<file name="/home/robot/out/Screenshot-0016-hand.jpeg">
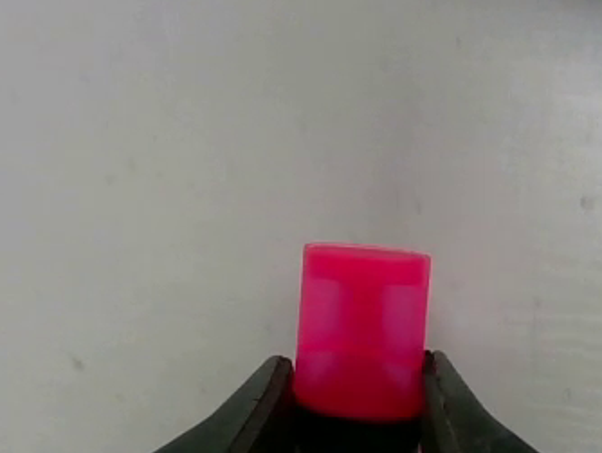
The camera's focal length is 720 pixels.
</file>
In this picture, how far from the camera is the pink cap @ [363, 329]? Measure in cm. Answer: 12.8cm.
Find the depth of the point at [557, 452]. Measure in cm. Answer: 17.6cm.
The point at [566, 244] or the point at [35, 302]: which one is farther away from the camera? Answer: The point at [35, 302].
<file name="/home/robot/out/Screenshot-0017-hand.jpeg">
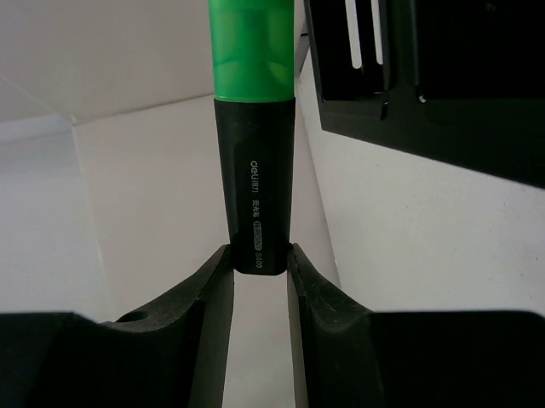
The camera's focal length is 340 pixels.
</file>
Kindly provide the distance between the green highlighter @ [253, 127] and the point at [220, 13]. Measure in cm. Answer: 3.5cm.
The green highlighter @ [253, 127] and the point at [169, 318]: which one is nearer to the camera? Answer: The point at [169, 318].
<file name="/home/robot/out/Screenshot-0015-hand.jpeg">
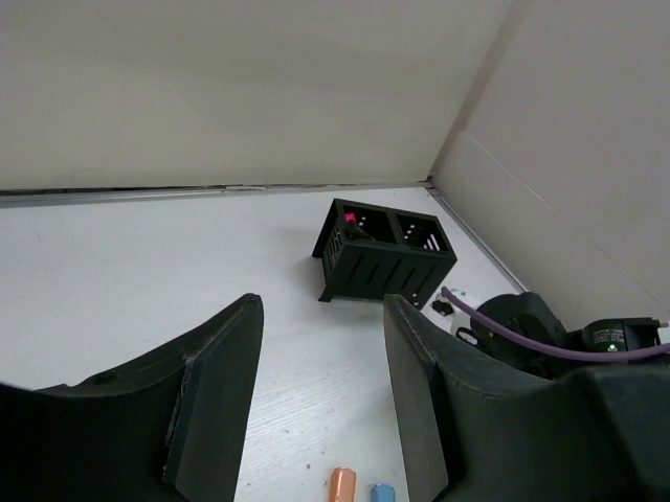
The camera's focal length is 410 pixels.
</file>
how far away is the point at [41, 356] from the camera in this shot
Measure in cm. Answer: 45.6cm.
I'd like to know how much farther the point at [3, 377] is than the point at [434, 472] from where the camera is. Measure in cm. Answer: 35.4cm.
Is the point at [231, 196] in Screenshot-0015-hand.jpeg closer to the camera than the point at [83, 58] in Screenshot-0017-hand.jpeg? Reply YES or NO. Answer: NO.
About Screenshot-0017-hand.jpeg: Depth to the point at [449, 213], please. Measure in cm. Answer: 30.6cm.
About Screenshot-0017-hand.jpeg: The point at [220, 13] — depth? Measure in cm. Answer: 9.7cm.
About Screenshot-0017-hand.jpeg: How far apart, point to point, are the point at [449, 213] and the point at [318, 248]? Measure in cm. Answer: 57.2cm.
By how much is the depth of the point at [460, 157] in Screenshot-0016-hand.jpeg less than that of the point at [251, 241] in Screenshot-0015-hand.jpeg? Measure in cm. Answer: 51.3cm.
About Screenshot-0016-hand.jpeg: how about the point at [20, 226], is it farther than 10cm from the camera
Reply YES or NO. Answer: YES.
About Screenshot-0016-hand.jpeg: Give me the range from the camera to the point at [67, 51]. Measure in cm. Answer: 22.3cm.
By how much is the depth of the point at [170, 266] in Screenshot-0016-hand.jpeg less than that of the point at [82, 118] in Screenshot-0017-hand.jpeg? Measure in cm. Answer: 57.0cm.
